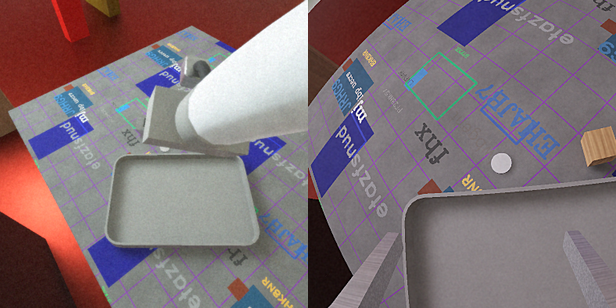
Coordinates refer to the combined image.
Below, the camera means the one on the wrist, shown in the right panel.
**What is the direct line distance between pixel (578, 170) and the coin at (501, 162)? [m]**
0.081 metres

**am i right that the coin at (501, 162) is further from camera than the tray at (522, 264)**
yes

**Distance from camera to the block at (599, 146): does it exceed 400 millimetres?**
no

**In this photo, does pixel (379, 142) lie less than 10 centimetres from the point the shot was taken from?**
no

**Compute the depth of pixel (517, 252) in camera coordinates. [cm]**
20.6 centimetres

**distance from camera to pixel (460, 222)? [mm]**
235 millimetres

